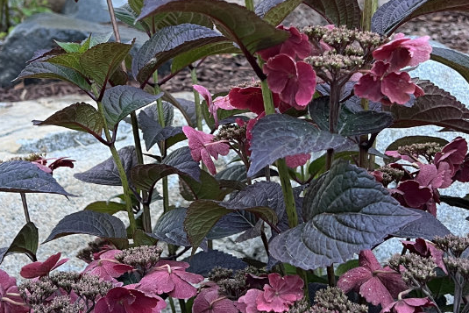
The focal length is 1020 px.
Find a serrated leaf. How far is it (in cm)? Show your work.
Pixel: (340, 220)
Opposite edges: (275, 259), (388, 192)
Span in the image = sqrt((388 - 275)^2 + (259 - 192)^2) = 131 px
True span: about 9.6 cm
Distance from the camera = focal length * true span / span in the image = 1020 * 9.6 / 131 = 74.7 cm
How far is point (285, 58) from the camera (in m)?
0.754
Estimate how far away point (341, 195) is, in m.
0.764
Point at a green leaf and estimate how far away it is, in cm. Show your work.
Pixel: (225, 21)
Opposite edges: (148, 1), (284, 40)
Span in the image = sqrt((284 - 148)^2 + (40 - 1)^2) = 141 px
True span: about 10.3 cm
Distance from the camera = focal length * true span / span in the image = 1020 * 10.3 / 141 = 74.5 cm
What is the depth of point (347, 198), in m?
0.759
